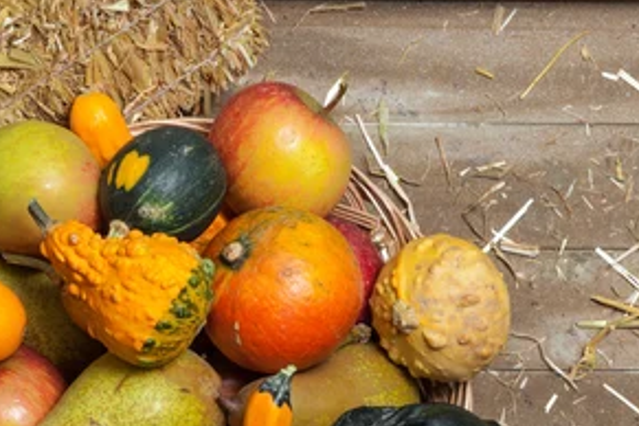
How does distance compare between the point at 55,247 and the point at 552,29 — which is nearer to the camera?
the point at 55,247

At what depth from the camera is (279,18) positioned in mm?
2863

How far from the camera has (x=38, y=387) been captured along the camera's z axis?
2.38 meters

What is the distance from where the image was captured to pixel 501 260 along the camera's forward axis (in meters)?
2.82

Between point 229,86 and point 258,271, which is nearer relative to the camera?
point 258,271

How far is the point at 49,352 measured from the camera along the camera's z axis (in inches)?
98.2

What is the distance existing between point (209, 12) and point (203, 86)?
16 cm

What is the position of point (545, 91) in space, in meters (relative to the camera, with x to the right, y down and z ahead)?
(0.48, -0.26, 2.85)

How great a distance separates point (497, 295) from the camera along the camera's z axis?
94.5 inches

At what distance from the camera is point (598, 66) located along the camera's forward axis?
112 inches

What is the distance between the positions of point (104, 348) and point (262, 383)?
0.39 m

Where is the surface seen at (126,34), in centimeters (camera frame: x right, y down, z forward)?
(-37, -34, 260)

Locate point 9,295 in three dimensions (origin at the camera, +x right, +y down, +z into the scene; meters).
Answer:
(-0.54, 0.14, 2.35)

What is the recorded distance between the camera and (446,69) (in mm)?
2858

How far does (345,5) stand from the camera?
286 centimetres

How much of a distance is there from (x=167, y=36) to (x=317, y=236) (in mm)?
568

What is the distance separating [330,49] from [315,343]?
2.61 ft

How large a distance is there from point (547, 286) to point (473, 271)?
50 cm

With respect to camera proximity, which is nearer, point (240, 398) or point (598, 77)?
point (240, 398)

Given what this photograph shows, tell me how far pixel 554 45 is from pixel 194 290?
1.08 m

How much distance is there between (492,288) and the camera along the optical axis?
2.39 meters
